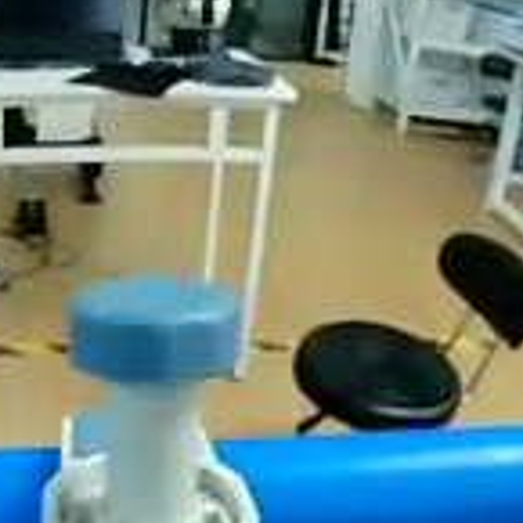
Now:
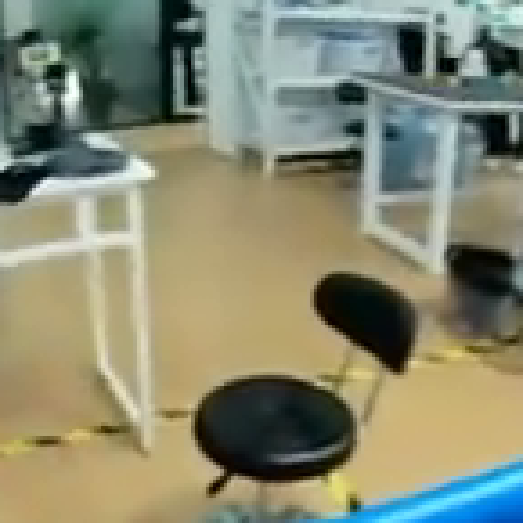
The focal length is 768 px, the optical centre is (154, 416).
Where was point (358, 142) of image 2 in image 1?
[496, 117]
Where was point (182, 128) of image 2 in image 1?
[319, 70]
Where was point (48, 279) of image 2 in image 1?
[167, 184]
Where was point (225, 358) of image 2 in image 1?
[333, 300]
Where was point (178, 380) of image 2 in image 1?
[280, 314]
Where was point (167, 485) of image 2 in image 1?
[254, 415]
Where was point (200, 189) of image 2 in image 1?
[329, 132]
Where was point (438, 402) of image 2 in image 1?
out of view
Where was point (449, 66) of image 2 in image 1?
out of view
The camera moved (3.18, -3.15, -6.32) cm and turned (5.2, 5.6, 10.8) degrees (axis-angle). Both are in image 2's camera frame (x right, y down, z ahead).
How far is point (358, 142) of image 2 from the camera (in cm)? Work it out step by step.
Same point in image 1: (496, 117)
Lens distortion: too large to triangulate
Depth by eye: about 440.5 cm
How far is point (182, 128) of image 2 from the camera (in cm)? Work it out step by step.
Same point in image 1: (319, 70)
Lens distortion: too large to triangulate
Depth by eye: about 553.1 cm
